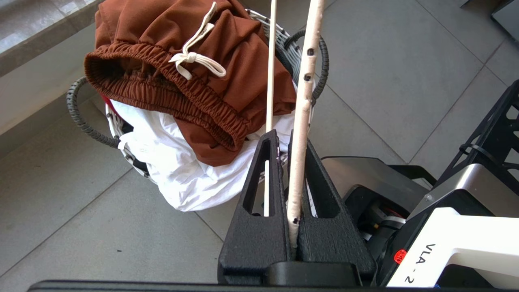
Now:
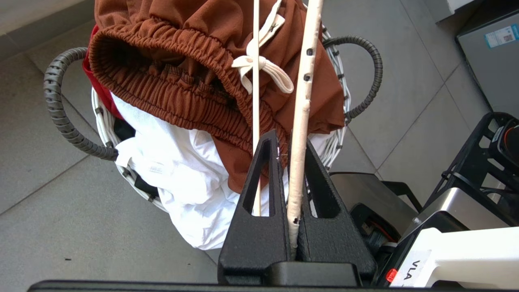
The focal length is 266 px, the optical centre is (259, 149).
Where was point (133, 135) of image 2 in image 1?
[132, 130]
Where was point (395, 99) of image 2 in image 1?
[420, 91]
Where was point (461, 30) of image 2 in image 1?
[496, 7]
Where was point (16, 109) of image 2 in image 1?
[84, 139]
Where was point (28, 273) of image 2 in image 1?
[92, 261]
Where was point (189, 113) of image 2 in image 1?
[145, 98]
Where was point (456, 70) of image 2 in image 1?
[499, 49]
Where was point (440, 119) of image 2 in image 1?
[486, 103]
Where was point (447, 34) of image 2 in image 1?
[479, 15]
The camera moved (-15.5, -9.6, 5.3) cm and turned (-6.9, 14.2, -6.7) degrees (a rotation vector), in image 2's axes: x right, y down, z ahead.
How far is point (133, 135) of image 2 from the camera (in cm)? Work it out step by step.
In image 1: (132, 130)
Lens distortion: small
With the camera's turn undone = (132, 130) rotated by (6.9, -14.2, 6.7) degrees = (40, 69)
Shift in x = 40 - 133 = -93 px
Pixels from centre = 40 - 259 = -219 px
Depth = (focal length * move right - pixels from centre * move ahead) / shift = (266 * (-15.5) - (-219) * 5.3) / (-93) = (-4123 - (-1160.7)) / (-93) = -2962.3 / (-93) = 31.9 cm
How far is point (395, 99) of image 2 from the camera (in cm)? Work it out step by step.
In image 1: (420, 91)
Lens distortion: small
With the camera's turn undone = (420, 91) rotated by (6.9, -14.2, 6.7) degrees = (350, 79)
Shift in x = 350 - 395 = -45 px
Pixels from centre = 350 - 259 = 91 px
Depth = (focal length * move right - pixels from centre * move ahead) / shift = (266 * (-15.5) - 91 * 5.3) / (-45) = (-4123 - 482.3) / (-45) = -4605.3 / (-45) = 102.3 cm
